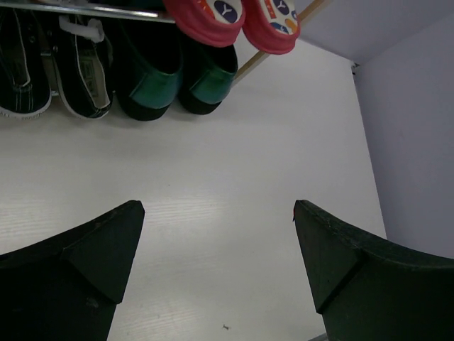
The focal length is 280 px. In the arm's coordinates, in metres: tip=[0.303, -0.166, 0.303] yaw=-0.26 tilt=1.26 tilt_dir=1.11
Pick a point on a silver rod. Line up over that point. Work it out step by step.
Silver rod: at (93, 10)
Going straight down, the gripper lands at: (113, 241)
Gap right in the image ≈ -0.076 m
Gap up in the image ≈ 0.188 m
Image right, in the arm's axes = (cos(yaw), sin(yaw)) = (cos(-0.26), sin(-0.26)) = (0.966, -0.257)
Image up, in the arm's axes = (-sin(yaw), cos(yaw)) = (0.257, 0.966)
Move = gap right · image right + gap up · image up = -0.076 · (0.966, -0.257) + 0.188 · (0.257, 0.966) = (-0.025, 0.201) m
Target = tip + move = (0.303, -0.166) + (-0.025, 0.201) = (0.278, 0.035) m
Distance to move = √((-0.025)² + 0.201²) = 0.203 m
Already lined up (within 0.02 m)? 0.203 ≥ 0.02, so no
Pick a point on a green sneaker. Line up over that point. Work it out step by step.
Green sneaker: at (147, 63)
Going straight down, the gripper lands at: (113, 241)
Gap right in the image ≈ -0.010 m (measured in the arm's xy plane; from this camera angle, the point appears right of the landing spot)
Gap up in the image ≈ 0.198 m
Image right, in the arm's axes = (cos(yaw), sin(yaw)) = (cos(-0.26), sin(-0.26)) = (0.966, -0.257)
Image up, in the arm's axes = (-sin(yaw), cos(yaw)) = (0.257, 0.966)
Move = gap right · image right + gap up · image up = -0.010 · (0.966, -0.257) + 0.198 · (0.257, 0.966) = (0.041, 0.194) m
Target = tip + move = (0.303, -0.166) + (0.041, 0.194) = (0.344, 0.028) m
Distance to move = √(0.041² + 0.194²) = 0.198 m
Already lined up (within 0.02 m)? 0.198 ≥ 0.02, so no
